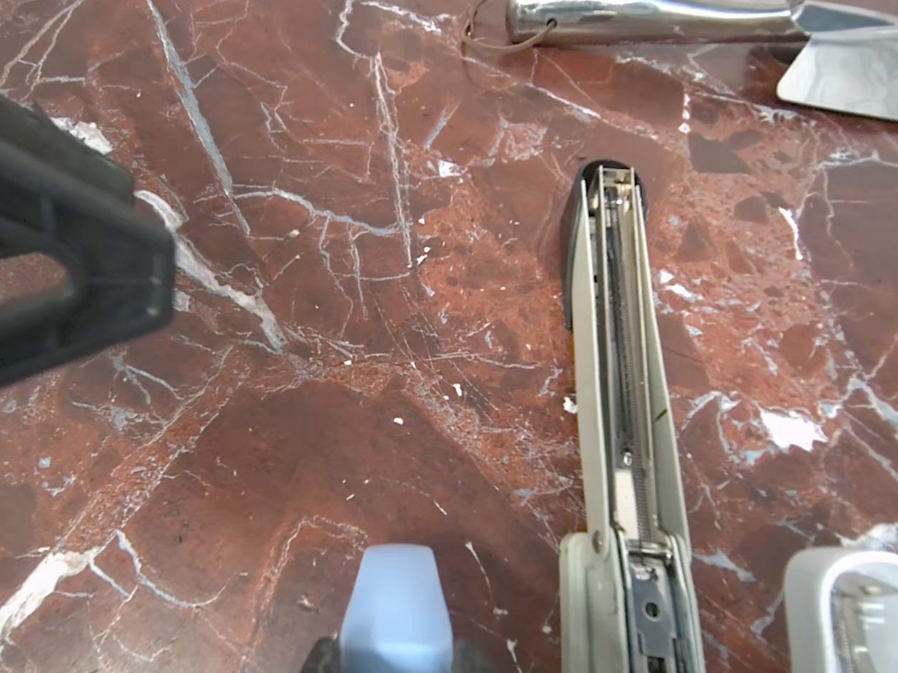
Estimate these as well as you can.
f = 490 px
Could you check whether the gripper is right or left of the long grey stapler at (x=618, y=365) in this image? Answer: Left
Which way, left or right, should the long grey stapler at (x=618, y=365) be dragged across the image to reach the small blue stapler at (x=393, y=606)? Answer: Left
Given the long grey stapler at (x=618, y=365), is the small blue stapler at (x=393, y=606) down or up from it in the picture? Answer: Down
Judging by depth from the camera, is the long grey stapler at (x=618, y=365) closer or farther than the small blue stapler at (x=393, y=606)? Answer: Farther
